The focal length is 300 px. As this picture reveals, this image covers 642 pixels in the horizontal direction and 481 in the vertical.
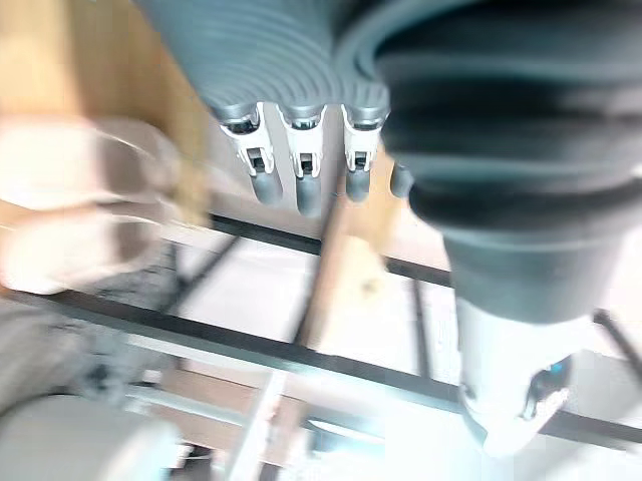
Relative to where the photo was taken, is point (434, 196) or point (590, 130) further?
point (434, 196)

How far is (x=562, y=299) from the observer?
0.099 meters

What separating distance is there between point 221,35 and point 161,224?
1.521 ft

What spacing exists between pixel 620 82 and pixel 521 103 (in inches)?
0.50

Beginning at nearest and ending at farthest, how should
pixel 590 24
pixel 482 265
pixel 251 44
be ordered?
pixel 590 24 < pixel 251 44 < pixel 482 265

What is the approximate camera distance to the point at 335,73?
0.215 feet

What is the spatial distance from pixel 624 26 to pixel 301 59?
0.170 feet

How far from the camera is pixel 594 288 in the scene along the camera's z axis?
0.097 metres

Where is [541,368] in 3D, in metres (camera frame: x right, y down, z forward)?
(0.106, 0.060, 0.151)

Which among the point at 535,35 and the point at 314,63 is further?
the point at 314,63

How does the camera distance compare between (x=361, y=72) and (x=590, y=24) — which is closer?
(x=590, y=24)

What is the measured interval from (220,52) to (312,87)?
2.2cm

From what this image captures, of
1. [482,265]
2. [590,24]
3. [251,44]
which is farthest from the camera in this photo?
[482,265]

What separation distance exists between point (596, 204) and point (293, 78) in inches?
2.60

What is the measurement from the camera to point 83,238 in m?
0.370

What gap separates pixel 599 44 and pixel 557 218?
2.7 centimetres

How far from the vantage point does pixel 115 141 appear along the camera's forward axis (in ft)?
1.219

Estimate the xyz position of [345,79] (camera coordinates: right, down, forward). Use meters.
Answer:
(0.004, -0.038, 0.068)

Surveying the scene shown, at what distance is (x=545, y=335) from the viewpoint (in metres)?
0.121

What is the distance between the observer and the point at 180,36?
3.01 inches

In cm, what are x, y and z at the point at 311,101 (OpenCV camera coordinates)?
(-0.5, -4.1, 8.4)

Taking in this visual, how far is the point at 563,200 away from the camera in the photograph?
0.054m

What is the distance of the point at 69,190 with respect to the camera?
335mm
